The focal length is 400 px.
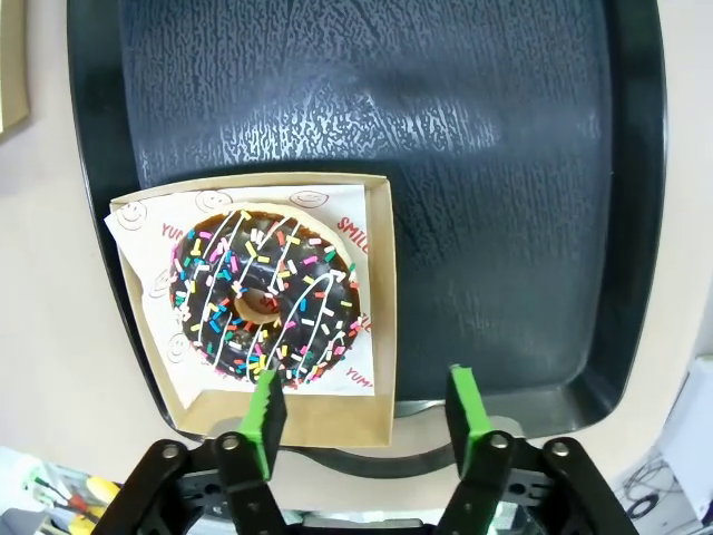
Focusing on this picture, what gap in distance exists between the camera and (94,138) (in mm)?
168

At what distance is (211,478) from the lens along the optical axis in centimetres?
8.9

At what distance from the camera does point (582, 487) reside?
0.246 feet

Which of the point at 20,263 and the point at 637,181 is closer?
the point at 637,181

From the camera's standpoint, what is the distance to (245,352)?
184 millimetres

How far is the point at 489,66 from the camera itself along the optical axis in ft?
0.535

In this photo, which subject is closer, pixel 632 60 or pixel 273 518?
pixel 273 518

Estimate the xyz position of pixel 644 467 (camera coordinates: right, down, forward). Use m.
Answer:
(1.399, 0.929, 1.461)

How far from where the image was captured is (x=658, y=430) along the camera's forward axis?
0.251 metres

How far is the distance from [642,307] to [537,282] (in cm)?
6.2

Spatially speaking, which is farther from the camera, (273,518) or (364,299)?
(364,299)

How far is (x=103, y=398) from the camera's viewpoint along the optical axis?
0.895ft

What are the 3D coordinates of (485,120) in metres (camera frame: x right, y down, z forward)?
(0.060, -0.073, 0.173)

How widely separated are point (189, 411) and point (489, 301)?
18.7 centimetres

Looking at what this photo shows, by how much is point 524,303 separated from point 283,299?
0.129 meters

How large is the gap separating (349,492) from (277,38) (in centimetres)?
30.9

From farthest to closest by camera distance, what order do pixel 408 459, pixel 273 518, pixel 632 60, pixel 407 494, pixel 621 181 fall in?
pixel 407 494 → pixel 408 459 → pixel 621 181 → pixel 632 60 → pixel 273 518

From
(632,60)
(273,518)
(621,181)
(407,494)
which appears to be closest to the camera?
(273,518)

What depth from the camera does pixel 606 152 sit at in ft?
0.570

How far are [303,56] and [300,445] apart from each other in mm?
203

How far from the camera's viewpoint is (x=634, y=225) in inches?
6.80

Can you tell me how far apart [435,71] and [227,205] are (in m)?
0.110

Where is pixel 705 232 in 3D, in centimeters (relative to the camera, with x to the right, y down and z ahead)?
(22.0, -2.8, 18.6)
